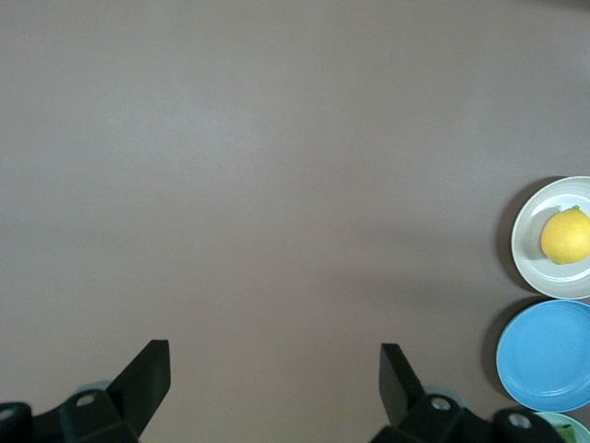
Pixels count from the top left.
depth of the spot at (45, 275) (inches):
24.2
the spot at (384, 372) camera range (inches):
5.6
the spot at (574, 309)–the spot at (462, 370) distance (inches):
8.2
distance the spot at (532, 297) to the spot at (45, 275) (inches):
32.8
